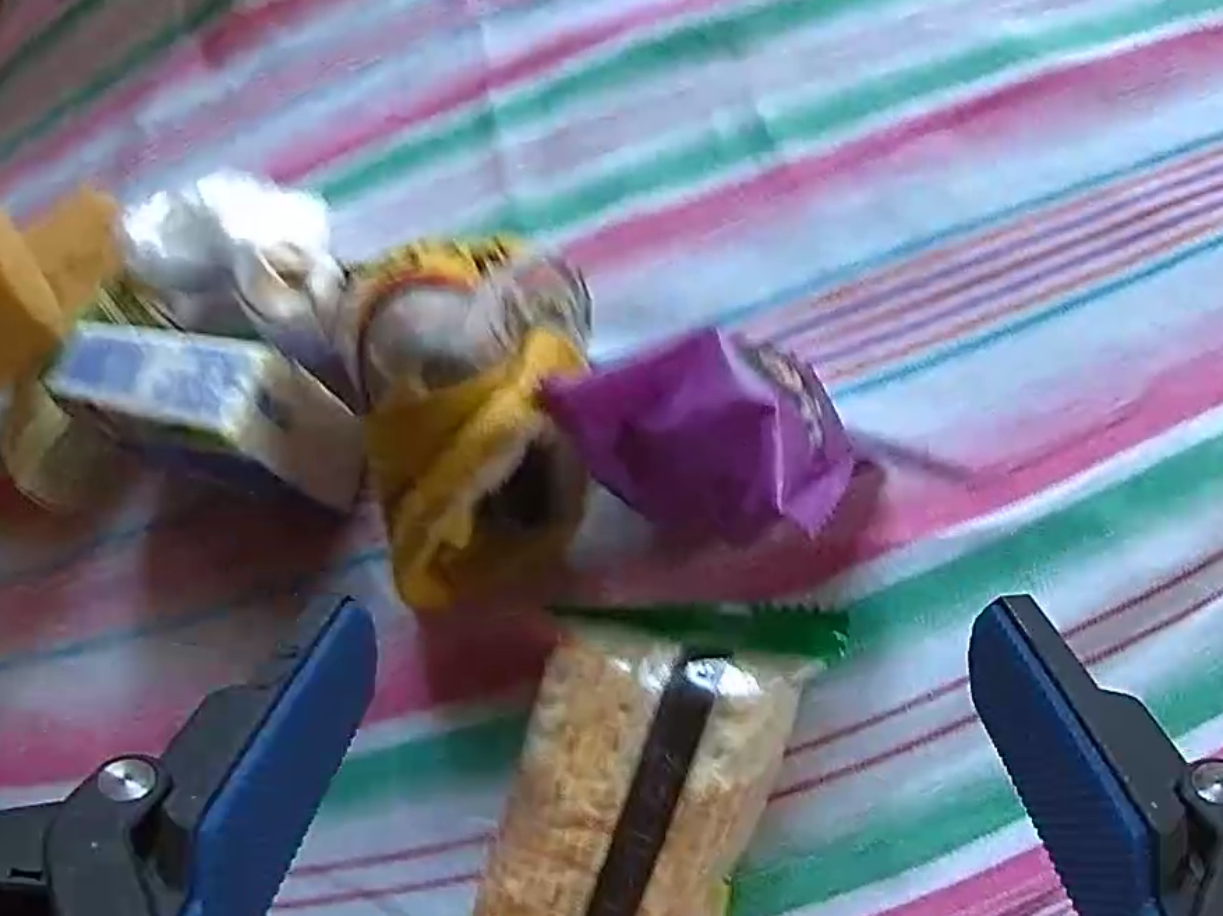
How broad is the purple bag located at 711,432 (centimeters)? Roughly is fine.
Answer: 4
